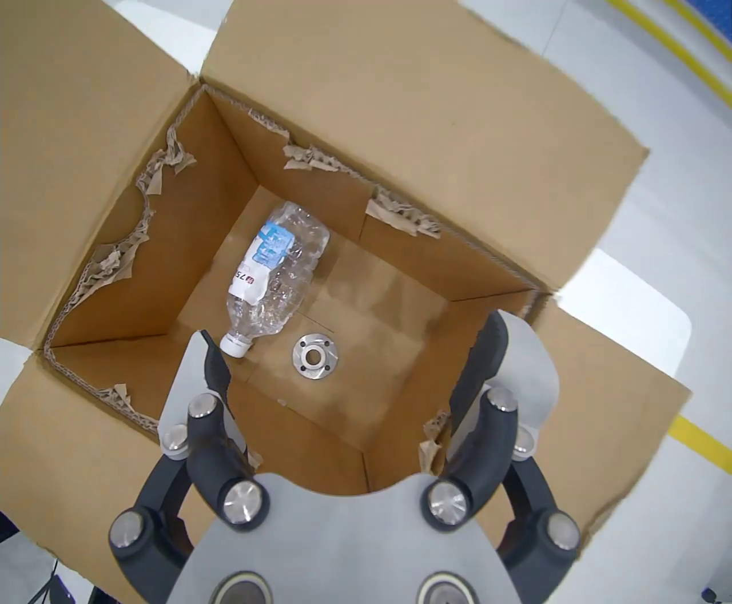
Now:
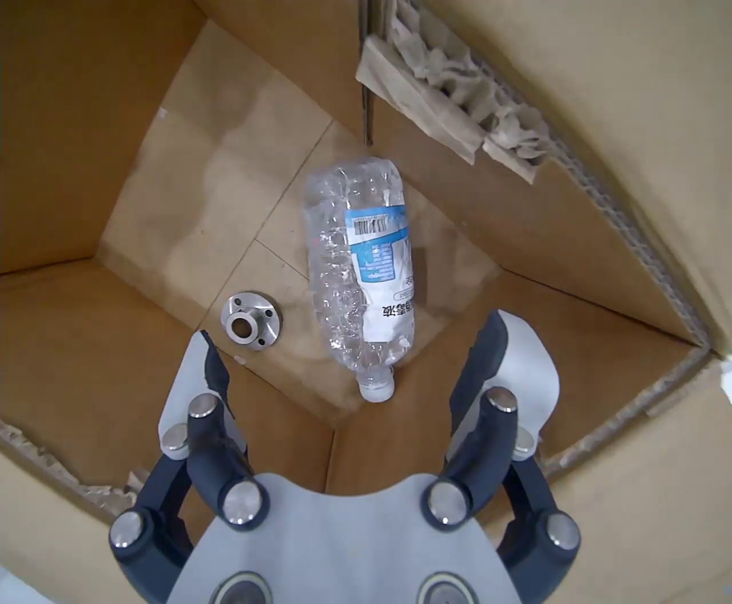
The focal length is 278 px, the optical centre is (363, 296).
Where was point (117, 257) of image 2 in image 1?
[186, 333]
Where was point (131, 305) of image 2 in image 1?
hidden
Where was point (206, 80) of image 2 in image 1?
[259, 216]
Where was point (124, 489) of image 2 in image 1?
hidden
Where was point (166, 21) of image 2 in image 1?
[242, 187]
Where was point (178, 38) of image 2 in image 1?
[245, 195]
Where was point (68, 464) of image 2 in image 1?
hidden
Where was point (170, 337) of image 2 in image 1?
[231, 386]
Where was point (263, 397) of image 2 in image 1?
[304, 426]
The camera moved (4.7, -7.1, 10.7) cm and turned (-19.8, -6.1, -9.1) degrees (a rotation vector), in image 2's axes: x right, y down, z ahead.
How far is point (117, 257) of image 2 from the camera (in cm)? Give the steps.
Same point in image 1: (186, 333)
Lens distortion: too large to triangulate
Estimated depth ≈ 24.4 cm
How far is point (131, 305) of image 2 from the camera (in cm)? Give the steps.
Same point in image 1: hidden, so can't triangulate
Estimated depth ≈ 23.8 cm
